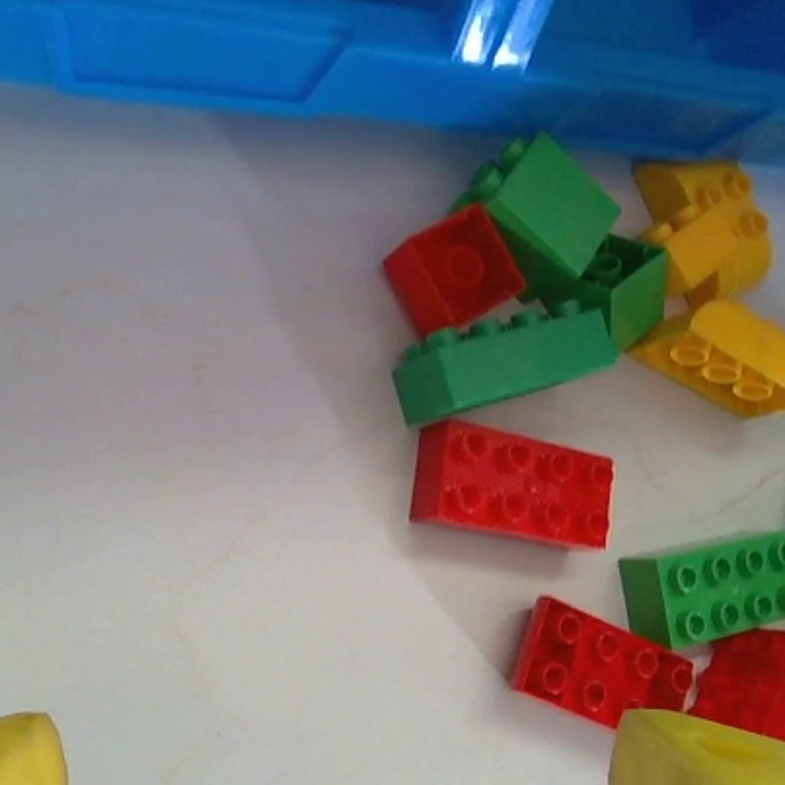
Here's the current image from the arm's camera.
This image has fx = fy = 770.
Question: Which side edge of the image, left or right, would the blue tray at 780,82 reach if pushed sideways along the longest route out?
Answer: Left.

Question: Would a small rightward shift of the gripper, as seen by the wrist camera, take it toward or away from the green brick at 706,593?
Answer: Toward.

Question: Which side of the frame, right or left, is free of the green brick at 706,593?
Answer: Left.

